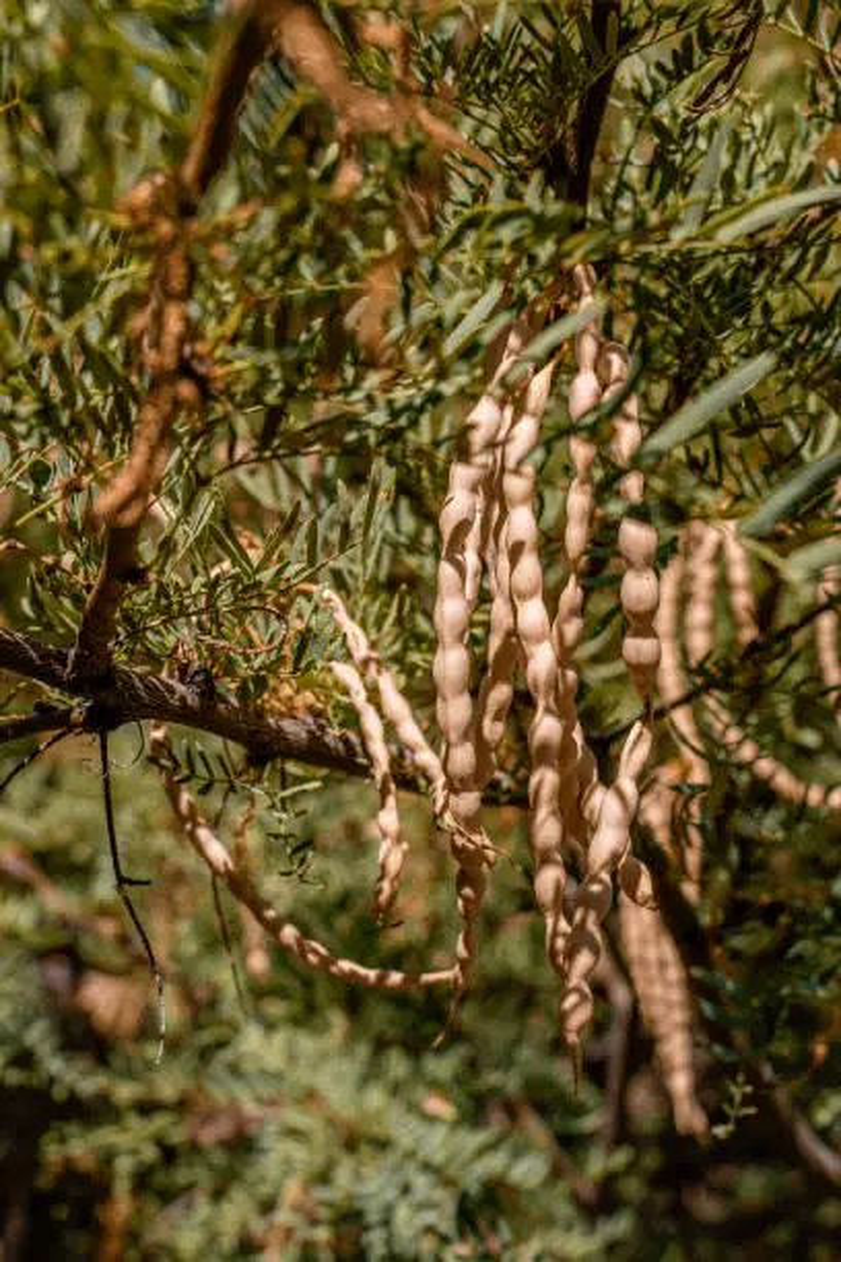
The depth of the curled seed pod near [458, 660] is 39.9 centimeters.
The difference in camera distance, the surface at [203, 662] minus the green leaf near [705, 407], is 10.7 centimeters.
Between the surface at [567, 947] and the surface at [685, 900], the one more in the foreground is the surface at [567, 947].
Measured from the camera, the thin twig near [128, 902] is 43.3 centimeters away.
